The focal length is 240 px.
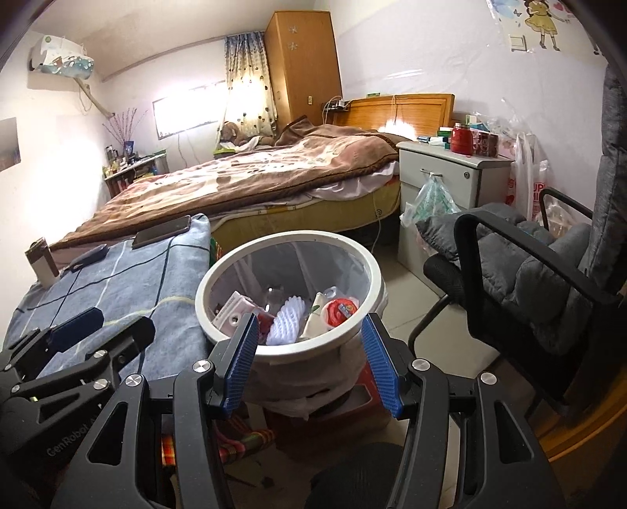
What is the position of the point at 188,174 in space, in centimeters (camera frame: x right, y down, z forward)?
(-88.0, -63.1, 155.8)

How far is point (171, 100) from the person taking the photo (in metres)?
2.067

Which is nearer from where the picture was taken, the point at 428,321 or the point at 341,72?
the point at 428,321

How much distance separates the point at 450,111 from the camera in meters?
0.853

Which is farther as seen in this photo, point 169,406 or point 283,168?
point 283,168

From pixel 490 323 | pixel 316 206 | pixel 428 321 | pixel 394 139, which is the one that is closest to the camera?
pixel 490 323

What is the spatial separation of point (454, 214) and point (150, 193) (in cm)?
153.3

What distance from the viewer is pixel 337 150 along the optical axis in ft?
3.874

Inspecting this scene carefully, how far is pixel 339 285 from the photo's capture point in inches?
14.98

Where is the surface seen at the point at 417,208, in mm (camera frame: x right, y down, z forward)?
(392, -183, 783)

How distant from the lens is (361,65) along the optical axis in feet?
4.916

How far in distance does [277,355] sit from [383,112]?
166.5 centimetres

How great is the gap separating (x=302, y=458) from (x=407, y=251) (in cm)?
91.0

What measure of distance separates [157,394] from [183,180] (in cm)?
160.8

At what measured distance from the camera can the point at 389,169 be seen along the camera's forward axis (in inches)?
36.29

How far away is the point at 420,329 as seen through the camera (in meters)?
0.588

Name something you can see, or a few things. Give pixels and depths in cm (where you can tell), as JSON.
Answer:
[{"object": "trash bin", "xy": [288, 290]}, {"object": "pink-and-white carton", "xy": [235, 309], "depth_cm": 25.3}, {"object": "red-lidded cup", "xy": [339, 311], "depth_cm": 28.7}, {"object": "grey armchair", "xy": [549, 274]}, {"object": "white foam net sleeve", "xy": [286, 321]}]

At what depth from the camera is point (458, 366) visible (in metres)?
0.618
